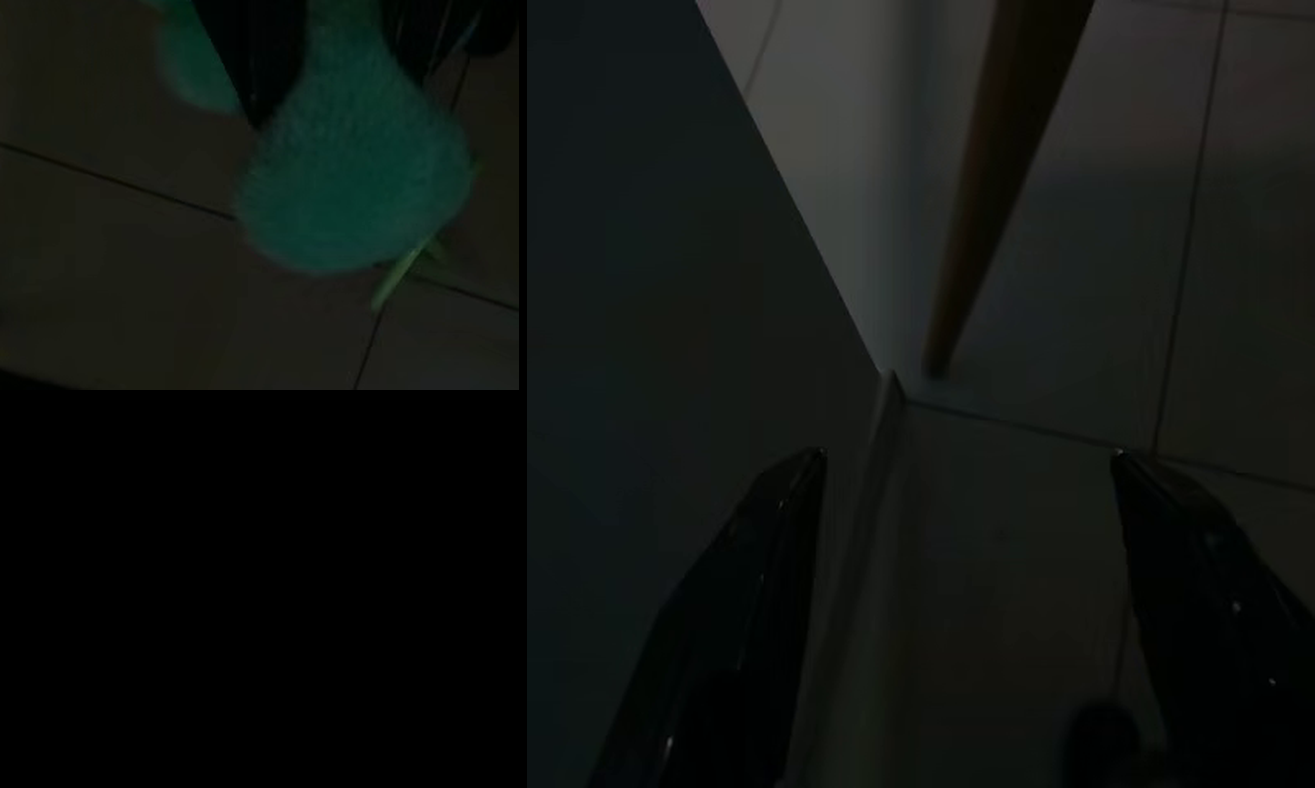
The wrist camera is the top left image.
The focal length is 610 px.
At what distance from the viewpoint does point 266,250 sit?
0.09 m

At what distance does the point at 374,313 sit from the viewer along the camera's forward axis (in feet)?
2.36

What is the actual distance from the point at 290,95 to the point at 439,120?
0.02 m

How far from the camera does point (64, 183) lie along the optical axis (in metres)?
0.69

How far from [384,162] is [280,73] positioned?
18 mm

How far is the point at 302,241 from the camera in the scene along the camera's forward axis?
3.51 inches

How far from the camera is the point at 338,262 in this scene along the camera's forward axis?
9.1 cm

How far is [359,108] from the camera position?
7.9 cm

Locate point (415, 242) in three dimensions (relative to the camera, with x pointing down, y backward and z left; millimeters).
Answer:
(7, -89, -23)

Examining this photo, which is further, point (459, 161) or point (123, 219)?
point (123, 219)

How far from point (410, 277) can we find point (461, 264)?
0.204 feet

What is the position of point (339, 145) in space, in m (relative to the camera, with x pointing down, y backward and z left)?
(-0.006, -0.081, -0.011)

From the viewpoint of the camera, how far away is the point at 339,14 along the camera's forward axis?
3.01 inches

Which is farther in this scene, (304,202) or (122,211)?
(122,211)

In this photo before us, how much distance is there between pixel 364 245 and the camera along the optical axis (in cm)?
8.8

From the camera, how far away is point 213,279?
2.336ft

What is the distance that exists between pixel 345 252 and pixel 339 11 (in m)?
0.03

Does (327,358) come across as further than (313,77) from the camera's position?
Yes

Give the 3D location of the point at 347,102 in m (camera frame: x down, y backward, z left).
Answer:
(-0.012, -0.079, -0.011)

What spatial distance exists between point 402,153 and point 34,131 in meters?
0.66

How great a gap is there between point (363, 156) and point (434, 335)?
0.69 m
